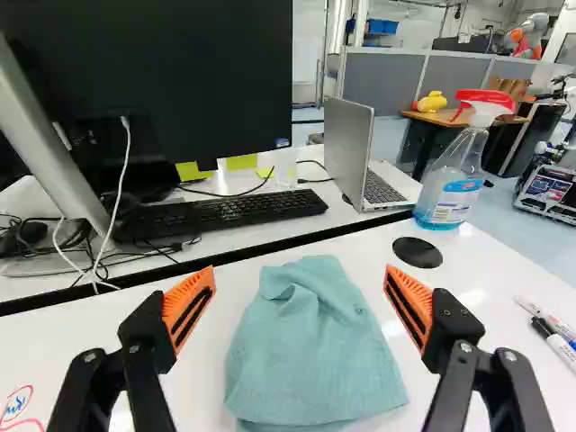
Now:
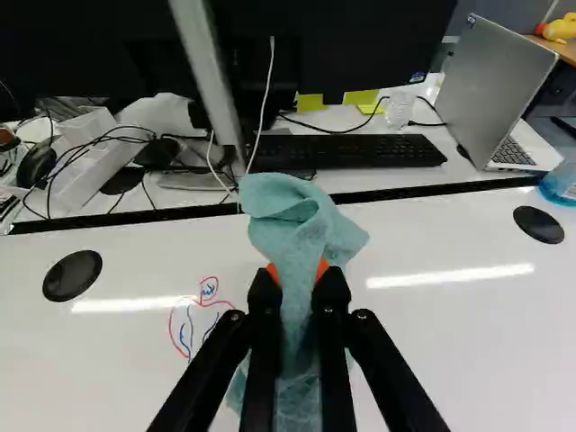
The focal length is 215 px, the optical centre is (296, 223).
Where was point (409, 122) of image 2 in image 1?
[300, 180]
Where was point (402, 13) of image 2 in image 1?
[244, 94]
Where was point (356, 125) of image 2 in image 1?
[252, 188]
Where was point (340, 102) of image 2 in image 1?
[215, 167]
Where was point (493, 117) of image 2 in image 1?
[354, 167]
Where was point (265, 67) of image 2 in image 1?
[123, 144]
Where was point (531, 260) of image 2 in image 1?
hidden
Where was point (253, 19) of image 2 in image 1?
[94, 103]
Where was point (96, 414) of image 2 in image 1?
out of view
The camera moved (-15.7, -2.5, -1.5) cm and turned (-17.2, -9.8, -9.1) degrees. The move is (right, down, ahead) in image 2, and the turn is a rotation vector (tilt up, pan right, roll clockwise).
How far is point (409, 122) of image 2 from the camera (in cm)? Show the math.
In image 1: (300, 180)
Lens distortion: small
Corrected for the turn = (300, 180) rotated by (17.2, 9.8, 9.1) degrees = (353, 109)
Parallax in x = 353 − 409 = -56 px
Pixels from centre = 353 − 296 = 57 px
Depth = (focal length × move right − pixels from centre × move ahead) ÷ parallax = (215 × (-15.7) − 57 × (-1.5)) ÷ (-56) = (-3375.5 − (-85.5)) ÷ (-56) = -3290 ÷ (-56) = 58.8 cm
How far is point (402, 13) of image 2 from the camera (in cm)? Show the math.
In image 1: (244, 94)
Lens distortion: too large to triangulate
Depth by eye ≈ 33.6 cm
